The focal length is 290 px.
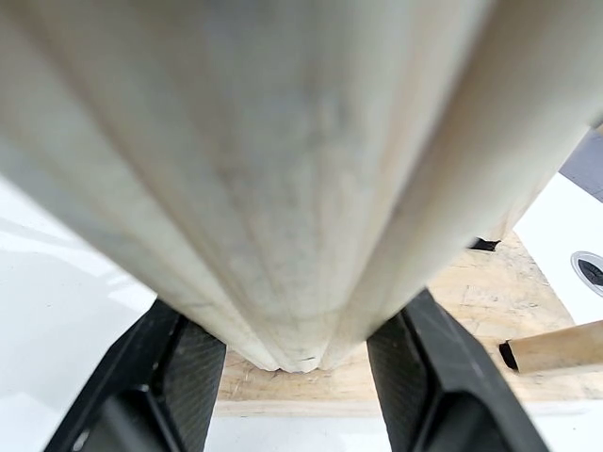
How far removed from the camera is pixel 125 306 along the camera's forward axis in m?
0.173

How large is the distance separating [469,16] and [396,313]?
0.053 metres

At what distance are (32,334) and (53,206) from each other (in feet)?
0.550

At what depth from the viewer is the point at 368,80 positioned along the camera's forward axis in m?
0.033

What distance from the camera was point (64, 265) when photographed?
185 millimetres

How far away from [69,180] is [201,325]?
4.0cm

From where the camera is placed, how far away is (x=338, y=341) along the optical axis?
0.244 ft

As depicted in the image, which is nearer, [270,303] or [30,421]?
[270,303]

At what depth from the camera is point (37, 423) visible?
13.2 cm

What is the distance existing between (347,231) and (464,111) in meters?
0.022

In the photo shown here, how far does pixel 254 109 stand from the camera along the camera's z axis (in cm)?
3.5

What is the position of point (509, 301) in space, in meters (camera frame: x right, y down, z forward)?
(0.139, 0.038, 0.189)

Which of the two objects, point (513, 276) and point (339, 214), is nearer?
point (339, 214)

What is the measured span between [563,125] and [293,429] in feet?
0.443

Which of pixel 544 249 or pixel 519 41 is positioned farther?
pixel 544 249

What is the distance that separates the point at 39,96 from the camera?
1.36 inches

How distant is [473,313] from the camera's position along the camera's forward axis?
0.179 m

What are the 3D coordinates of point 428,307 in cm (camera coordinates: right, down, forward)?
(2.9, 1.4, 6.4)

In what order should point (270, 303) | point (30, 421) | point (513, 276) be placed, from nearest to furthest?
point (270, 303) → point (30, 421) → point (513, 276)

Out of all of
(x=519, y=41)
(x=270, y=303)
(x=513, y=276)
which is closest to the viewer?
(x=519, y=41)

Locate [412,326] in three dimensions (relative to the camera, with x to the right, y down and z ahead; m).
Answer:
(0.024, 0.017, 0.061)

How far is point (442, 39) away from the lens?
1.25 inches

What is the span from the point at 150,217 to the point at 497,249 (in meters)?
0.250
